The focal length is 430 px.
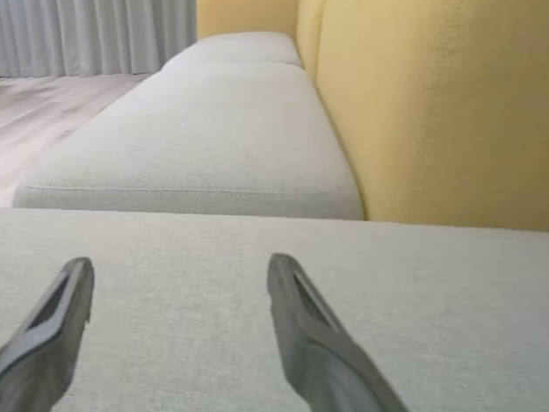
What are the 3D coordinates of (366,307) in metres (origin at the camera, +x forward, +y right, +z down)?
(0.327, 0.064, 0.073)

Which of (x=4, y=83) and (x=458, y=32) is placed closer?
(x=458, y=32)

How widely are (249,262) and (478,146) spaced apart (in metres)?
0.326

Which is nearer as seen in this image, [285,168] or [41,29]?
[285,168]

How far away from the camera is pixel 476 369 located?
28.4 cm

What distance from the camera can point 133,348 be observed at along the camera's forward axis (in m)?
0.264

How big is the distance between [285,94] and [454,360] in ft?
2.900

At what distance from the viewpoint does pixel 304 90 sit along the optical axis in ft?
3.921

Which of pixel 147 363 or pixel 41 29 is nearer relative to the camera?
pixel 147 363

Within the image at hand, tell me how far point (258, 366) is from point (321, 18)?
1.498 metres

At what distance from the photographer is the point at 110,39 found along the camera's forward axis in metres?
3.605

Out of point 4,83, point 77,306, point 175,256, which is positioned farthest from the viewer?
point 4,83

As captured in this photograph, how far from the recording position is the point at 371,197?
2.243ft

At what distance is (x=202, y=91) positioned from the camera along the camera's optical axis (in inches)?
42.85

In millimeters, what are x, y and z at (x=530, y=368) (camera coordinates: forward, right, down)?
(291, 152, 99)

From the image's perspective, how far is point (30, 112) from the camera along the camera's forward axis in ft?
8.126

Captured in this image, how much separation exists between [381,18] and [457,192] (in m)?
0.309

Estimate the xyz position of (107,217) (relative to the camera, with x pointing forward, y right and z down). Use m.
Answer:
(0.453, -0.183, 0.012)

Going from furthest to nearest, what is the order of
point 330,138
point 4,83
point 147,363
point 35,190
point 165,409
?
point 4,83, point 330,138, point 35,190, point 147,363, point 165,409

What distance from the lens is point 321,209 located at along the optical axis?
648 mm

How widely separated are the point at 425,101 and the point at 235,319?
378 mm

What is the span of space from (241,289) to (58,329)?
259 mm

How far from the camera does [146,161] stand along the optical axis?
0.673 meters
